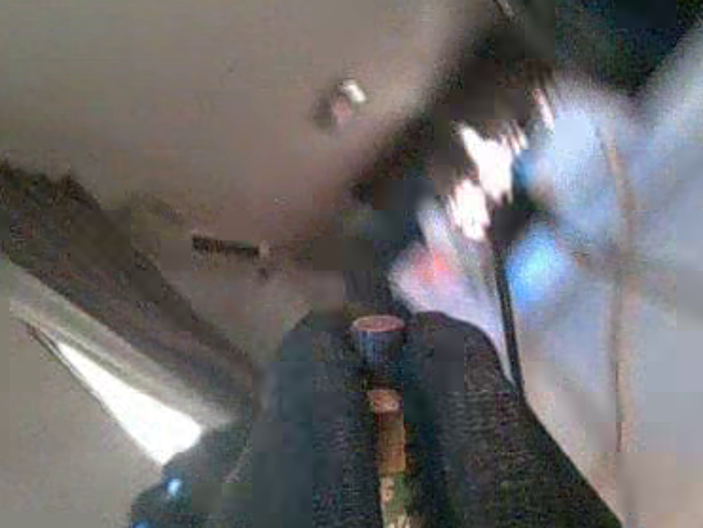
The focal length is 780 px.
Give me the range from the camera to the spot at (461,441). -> 7.0 centimetres
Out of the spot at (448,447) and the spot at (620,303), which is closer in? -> The spot at (448,447)
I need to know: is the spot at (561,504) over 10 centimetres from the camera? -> No
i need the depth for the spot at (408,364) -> 9.0 centimetres
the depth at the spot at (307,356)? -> 8.5 centimetres
